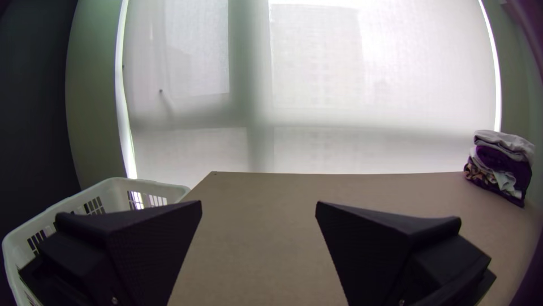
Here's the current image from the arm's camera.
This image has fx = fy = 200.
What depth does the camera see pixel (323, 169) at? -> 62.0 cm.
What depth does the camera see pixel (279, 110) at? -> 58.9 cm.
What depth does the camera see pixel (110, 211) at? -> 54.3 cm.
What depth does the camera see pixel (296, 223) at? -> 33.1 cm.
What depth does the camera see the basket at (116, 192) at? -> 57.4 cm.
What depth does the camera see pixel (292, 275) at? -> 21.6 cm.
